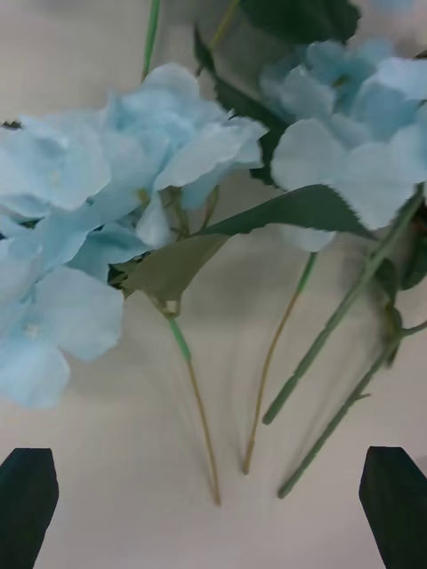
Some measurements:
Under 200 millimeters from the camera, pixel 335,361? Nope
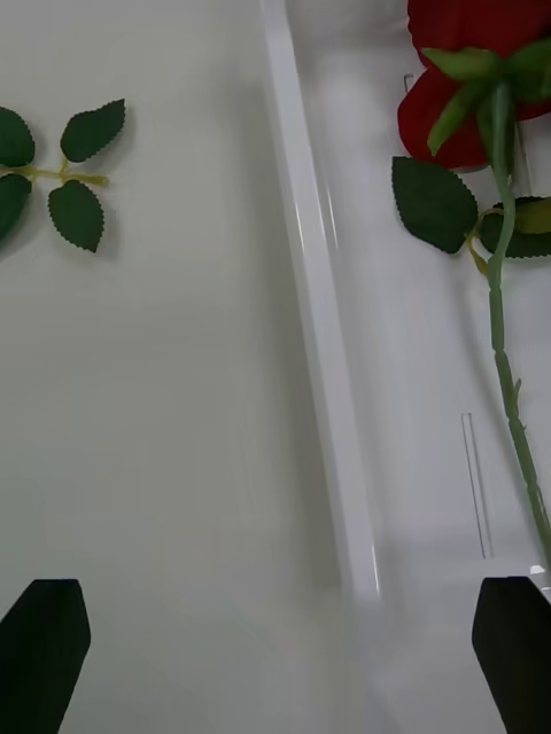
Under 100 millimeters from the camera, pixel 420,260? Nope
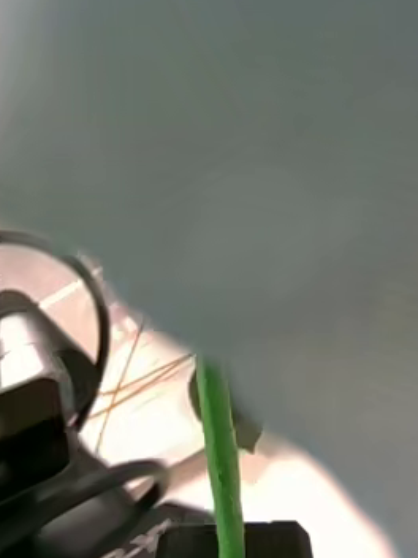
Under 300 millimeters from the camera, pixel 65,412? Yep
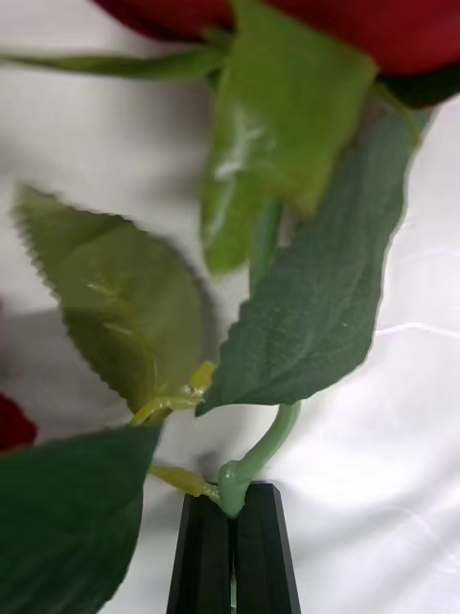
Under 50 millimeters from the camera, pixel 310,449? Nope
